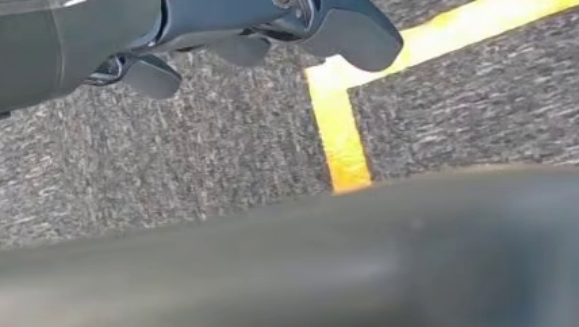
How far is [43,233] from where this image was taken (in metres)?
0.673

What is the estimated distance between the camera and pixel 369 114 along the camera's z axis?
1.851 feet

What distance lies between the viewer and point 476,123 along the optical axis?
533 mm

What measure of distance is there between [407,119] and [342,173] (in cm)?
7.8

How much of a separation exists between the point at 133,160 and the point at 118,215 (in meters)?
0.065

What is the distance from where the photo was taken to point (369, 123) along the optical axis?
0.563m

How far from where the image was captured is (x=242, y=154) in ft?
1.974

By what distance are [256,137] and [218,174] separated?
0.057 metres

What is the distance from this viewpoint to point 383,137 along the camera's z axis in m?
0.558

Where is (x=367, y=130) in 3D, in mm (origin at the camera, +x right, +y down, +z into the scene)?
(73, -31, 563)

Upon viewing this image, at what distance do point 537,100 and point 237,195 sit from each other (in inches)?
11.49

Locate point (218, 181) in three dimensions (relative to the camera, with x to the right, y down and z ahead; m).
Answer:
(-0.075, 0.019, 0.607)

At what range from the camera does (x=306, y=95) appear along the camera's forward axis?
586mm

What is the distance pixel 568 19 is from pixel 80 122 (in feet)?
1.675

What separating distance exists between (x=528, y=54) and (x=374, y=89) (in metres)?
0.136

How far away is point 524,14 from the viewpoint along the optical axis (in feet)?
1.734

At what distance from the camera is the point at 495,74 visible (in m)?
0.531

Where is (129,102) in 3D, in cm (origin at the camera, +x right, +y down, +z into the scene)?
(-18.1, -6.9, 65.1)
